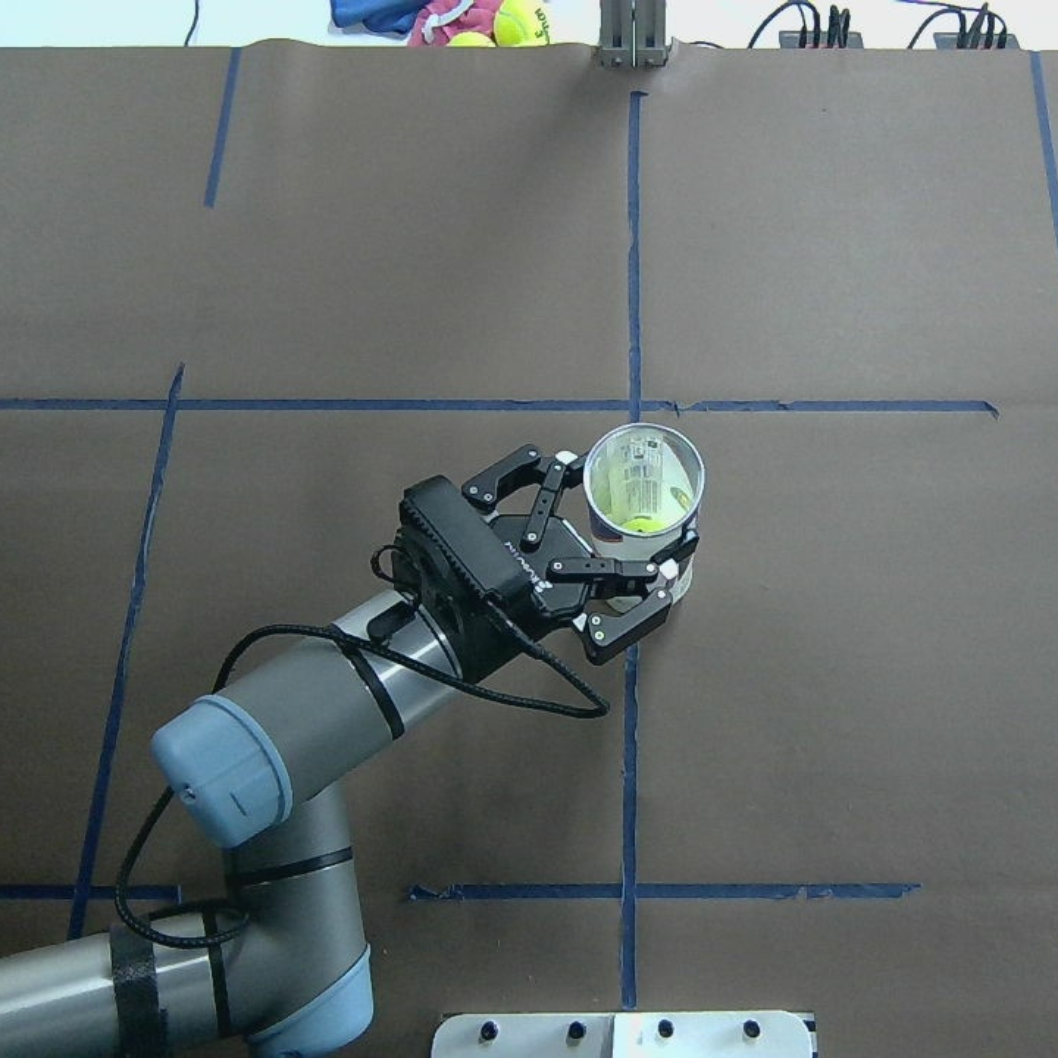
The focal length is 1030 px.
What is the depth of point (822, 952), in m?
0.741
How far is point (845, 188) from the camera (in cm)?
98.2
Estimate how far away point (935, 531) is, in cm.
86.0
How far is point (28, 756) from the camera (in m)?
0.787
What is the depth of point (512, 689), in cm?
81.6
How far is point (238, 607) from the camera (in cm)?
82.9
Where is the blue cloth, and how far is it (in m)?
(384, 19), 1.177 m
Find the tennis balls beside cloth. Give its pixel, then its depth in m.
(516, 22), 1.113 m
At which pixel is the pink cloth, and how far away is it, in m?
(441, 21), 1.157 m
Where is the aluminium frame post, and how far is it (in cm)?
(632, 33), 99.2 cm
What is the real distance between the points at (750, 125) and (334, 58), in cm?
42.1
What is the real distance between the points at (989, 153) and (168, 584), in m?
0.841
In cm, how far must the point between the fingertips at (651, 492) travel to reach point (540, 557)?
9.4
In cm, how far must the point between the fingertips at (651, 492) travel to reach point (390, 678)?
21.4
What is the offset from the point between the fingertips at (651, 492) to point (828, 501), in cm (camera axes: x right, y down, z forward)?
14.7, 0.1, 18.6
